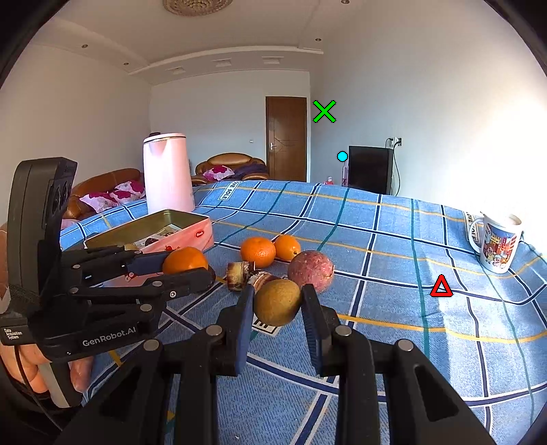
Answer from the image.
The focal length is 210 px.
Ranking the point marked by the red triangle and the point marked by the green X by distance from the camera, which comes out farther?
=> the point marked by the green X
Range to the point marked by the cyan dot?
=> around 270.2 centimetres
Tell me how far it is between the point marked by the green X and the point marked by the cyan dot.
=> around 112.6 centimetres
